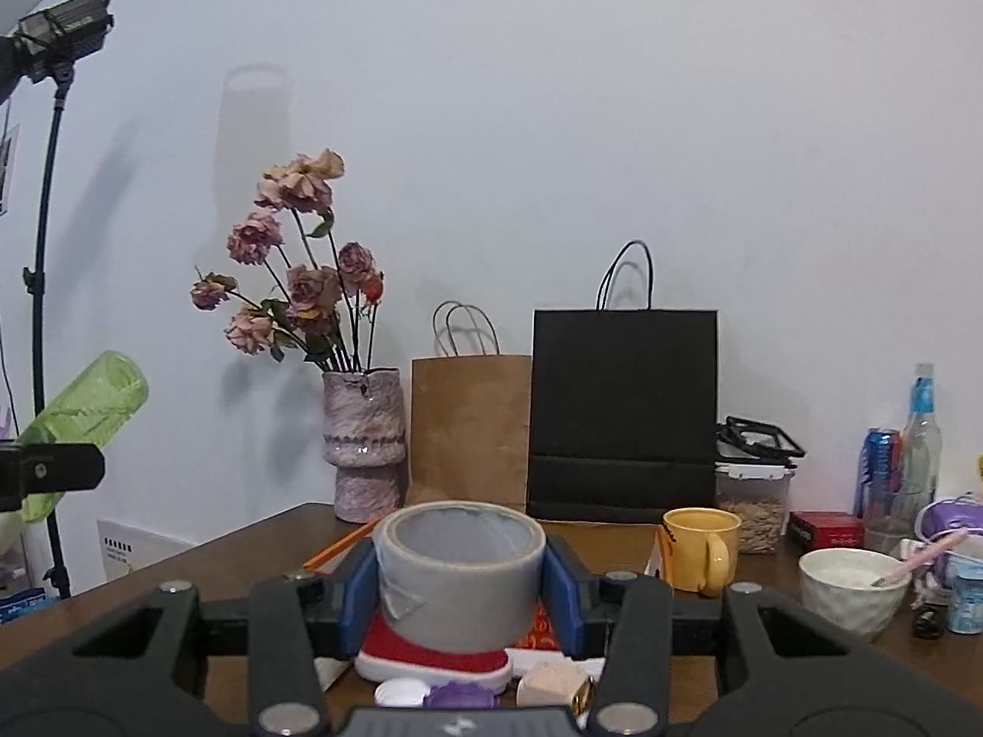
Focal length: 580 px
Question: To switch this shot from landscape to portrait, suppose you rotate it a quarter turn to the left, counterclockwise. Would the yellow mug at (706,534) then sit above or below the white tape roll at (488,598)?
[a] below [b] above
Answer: [b] above

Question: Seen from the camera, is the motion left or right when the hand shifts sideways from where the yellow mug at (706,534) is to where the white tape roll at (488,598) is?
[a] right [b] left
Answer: [b] left

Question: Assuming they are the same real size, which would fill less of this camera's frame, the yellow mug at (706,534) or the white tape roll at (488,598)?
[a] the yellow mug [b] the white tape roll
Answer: [a] the yellow mug

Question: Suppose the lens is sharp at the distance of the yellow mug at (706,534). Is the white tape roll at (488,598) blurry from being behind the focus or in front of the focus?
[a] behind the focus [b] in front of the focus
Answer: [b] in front of the focus

